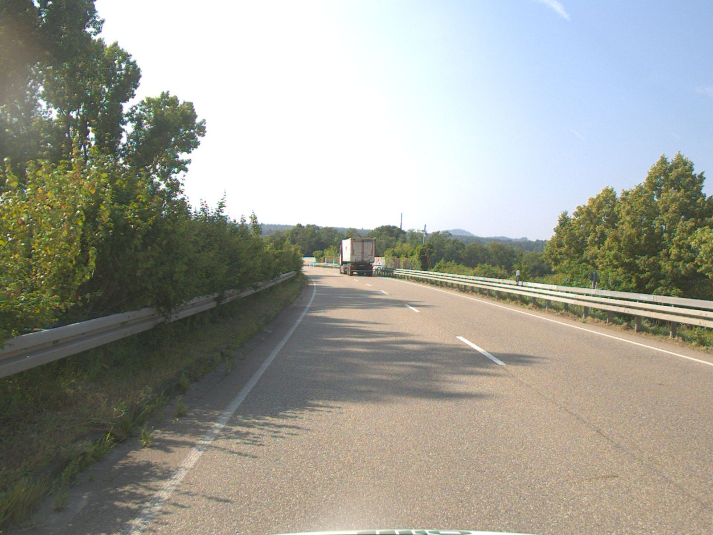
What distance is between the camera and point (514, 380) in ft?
31.4

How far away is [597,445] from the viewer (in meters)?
6.12

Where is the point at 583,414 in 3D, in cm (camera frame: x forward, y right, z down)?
(734, 234, 144)

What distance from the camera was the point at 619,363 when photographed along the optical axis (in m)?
11.5

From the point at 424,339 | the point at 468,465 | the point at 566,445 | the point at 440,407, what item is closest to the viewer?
the point at 468,465

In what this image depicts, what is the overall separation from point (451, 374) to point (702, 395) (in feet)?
10.5

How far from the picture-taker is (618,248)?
43.5 m

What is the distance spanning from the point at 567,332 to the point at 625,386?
7707 mm

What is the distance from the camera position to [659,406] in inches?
309

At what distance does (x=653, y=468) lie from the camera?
541cm

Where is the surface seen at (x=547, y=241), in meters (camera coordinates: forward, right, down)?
(60.53, 16.16, -2.08)

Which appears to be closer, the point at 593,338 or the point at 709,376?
the point at 709,376

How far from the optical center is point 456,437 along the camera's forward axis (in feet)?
20.7

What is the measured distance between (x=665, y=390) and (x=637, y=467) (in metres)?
3.89

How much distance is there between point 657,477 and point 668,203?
4111 centimetres

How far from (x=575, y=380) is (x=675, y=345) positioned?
5.76 metres

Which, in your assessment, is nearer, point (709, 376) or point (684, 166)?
point (709, 376)

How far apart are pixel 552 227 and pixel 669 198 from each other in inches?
709

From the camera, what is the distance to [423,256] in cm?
7631

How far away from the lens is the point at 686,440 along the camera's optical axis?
6.34m

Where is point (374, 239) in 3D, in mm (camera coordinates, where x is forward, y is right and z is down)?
(72777, 1873, -2722)

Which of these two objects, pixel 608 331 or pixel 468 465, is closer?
pixel 468 465

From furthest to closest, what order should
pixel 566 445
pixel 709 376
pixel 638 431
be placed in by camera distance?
pixel 709 376 → pixel 638 431 → pixel 566 445
